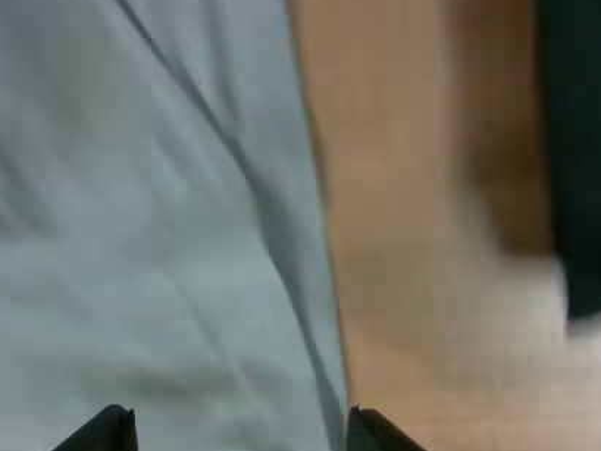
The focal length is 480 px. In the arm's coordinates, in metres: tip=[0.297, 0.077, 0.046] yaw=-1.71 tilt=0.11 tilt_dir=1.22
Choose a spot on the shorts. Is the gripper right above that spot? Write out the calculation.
Shorts: at (69, 212)
Where the gripper would land: (263, 290)
Gap right in the picture ≈ -0.062 m
Gap up in the picture ≈ 0.023 m
Picture right, in the arm's axes = (cos(yaw), sin(yaw)) = (cos(-1.71), sin(-1.71)) = (-0.139, -0.990)
Picture up, in the arm's axes = (-sin(yaw), cos(yaw)) = (0.990, -0.139)
Move = gap right · picture right + gap up · picture up = -0.062 · (-0.139, -0.990) + 0.023 · (0.990, -0.139) = (0.031, 0.058) m
Target = tip + move = (0.297, 0.077) + (0.031, 0.058) = (0.328, 0.135) m
Distance to move = √(0.031² + 0.058²) = 0.066 m
Lined up (within 0.02 m)? 0.066 ≥ 0.02, so no
